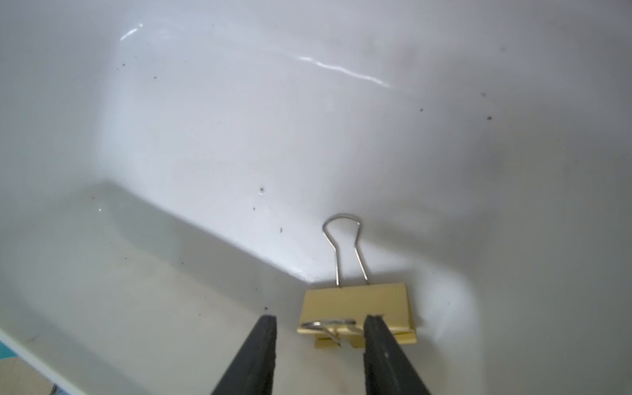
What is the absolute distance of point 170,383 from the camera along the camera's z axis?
0.123 m

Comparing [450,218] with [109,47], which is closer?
[450,218]

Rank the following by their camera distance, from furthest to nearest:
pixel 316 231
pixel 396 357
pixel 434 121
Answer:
1. pixel 316 231
2. pixel 434 121
3. pixel 396 357

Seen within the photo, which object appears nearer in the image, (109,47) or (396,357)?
(396,357)

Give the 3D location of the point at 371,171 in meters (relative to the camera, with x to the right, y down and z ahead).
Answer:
(0.027, -0.012, 0.127)

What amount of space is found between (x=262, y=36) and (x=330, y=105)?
0.047 metres

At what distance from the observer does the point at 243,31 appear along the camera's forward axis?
13.2 cm

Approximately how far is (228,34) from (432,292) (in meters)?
0.157

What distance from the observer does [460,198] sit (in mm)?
118

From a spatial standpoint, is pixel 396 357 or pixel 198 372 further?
pixel 198 372

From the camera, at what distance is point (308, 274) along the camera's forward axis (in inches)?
5.79

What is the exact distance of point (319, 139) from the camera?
0.131 metres

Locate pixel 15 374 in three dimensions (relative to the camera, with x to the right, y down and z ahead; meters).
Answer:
(-0.272, 0.149, 0.257)

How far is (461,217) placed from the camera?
12.0 centimetres

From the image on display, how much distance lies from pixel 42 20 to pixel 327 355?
0.209m

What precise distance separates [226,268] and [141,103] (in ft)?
0.345

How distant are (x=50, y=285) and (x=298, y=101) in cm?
15.5

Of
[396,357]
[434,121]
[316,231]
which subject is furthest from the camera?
[316,231]

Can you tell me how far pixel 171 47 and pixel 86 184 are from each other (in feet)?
0.318

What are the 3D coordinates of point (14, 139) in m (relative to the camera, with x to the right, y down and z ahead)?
(-0.150, -0.027, 0.134)

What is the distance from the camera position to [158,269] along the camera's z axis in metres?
0.172

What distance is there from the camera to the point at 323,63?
12.3 cm

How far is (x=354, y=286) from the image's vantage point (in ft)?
0.460
